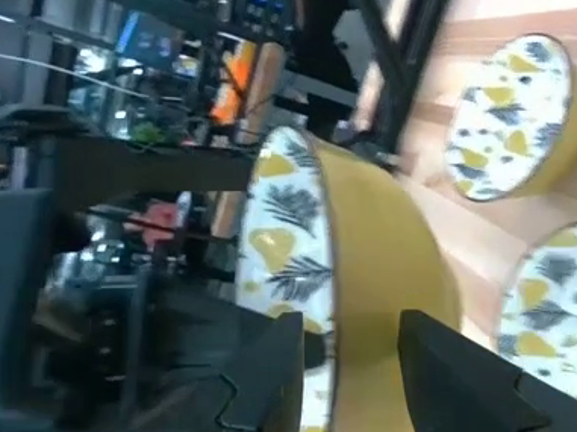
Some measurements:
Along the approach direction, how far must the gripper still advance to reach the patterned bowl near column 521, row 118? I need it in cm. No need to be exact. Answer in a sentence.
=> For the fingertips to be even with the patterned bowl near column 521, row 118, the arm must advance 31 cm.
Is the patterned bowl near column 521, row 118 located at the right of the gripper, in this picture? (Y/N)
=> Y
